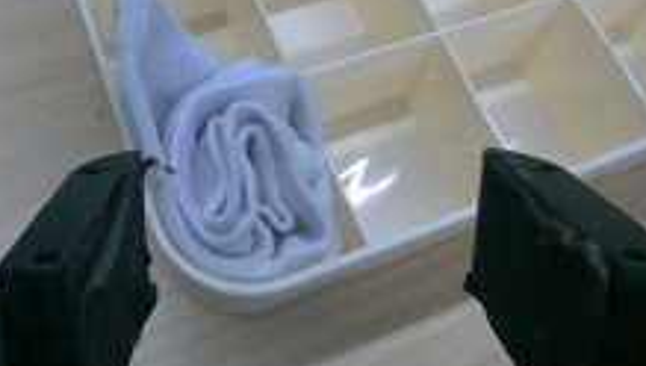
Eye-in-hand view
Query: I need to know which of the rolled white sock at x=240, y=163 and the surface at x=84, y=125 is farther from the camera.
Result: the surface at x=84, y=125
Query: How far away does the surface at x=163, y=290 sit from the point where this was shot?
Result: 23.1 cm
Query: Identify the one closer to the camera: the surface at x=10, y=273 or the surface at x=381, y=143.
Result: the surface at x=10, y=273
